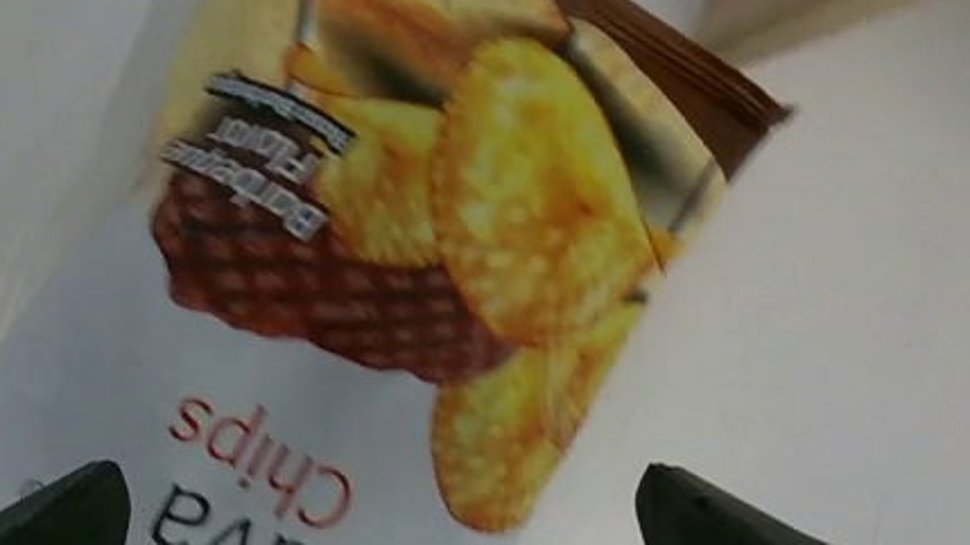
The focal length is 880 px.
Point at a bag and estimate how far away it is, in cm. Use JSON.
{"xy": [432, 168], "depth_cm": 19.0}
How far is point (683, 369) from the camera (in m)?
0.304
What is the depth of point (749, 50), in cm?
27.3
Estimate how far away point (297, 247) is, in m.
0.181
